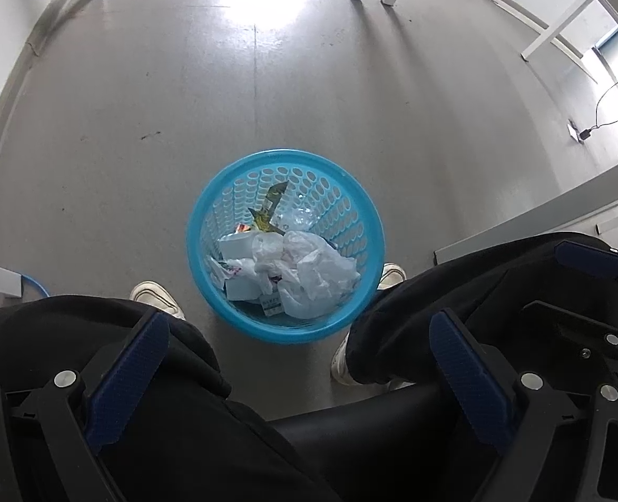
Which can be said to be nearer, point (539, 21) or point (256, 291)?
point (256, 291)

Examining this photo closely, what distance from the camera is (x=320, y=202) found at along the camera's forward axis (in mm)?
525

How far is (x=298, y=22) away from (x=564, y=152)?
1362mm

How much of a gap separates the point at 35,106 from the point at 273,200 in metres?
0.71

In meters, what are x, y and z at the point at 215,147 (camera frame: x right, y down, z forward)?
(-0.208, -0.228, 0.675)

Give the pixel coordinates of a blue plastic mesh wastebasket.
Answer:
(210, 218)

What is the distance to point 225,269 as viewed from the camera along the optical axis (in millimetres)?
407

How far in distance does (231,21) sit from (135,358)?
40.10 inches

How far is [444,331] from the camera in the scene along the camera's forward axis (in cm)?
10.3

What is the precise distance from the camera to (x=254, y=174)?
0.45 metres

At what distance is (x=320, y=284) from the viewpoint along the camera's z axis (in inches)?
17.00

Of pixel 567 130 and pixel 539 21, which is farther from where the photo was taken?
pixel 539 21

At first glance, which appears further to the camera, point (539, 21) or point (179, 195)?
point (539, 21)

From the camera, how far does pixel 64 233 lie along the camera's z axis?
1.747ft

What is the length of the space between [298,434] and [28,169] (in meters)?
0.78

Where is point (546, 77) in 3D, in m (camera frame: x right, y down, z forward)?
(1.490, -1.025, 1.378)

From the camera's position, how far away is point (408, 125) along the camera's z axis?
855 millimetres

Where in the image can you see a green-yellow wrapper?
(272, 205)

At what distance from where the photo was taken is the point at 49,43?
23.07 inches
